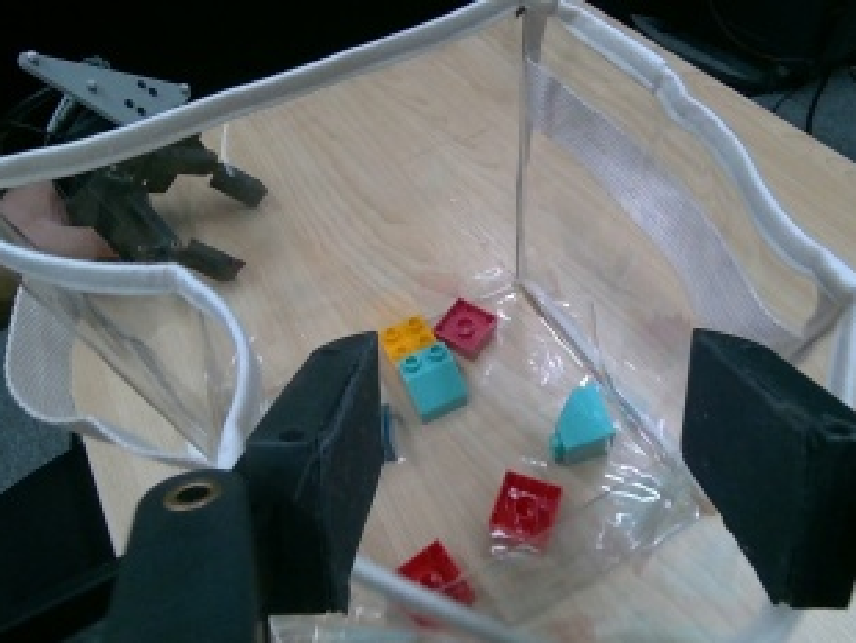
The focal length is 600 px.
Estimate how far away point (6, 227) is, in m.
0.200
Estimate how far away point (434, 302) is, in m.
0.422
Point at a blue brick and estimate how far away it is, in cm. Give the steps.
Location: (429, 368)
Endpoints: (420, 352), (447, 410)
Size in the image = √((447 − 420)² + (410 − 352)²) = 64 px
True size ≈ 3.8 cm
Distance = focal length × true size / size in the image = 600 × 3.8 / 64 = 35.6 cm
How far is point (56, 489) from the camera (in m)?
0.445
